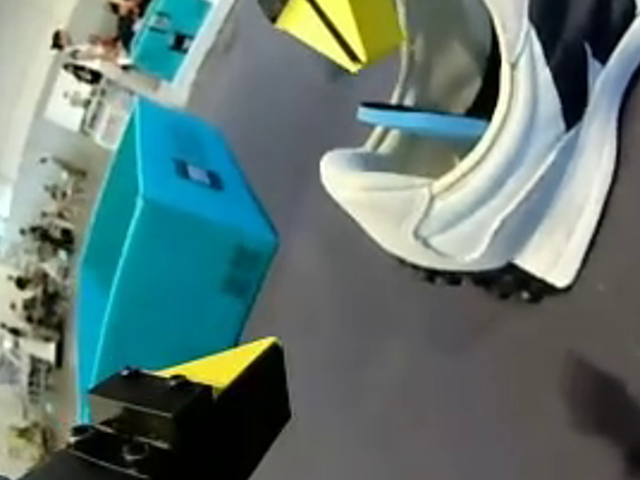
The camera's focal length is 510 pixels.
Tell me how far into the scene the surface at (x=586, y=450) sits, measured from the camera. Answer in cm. 19.5 centimeters
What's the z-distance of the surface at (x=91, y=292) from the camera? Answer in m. 0.732 meters
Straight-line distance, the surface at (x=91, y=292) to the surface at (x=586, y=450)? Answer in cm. 71.5 centimeters
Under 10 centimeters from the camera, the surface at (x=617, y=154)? No
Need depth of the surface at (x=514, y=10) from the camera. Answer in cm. 17.0 centimeters
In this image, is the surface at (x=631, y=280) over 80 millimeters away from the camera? Yes
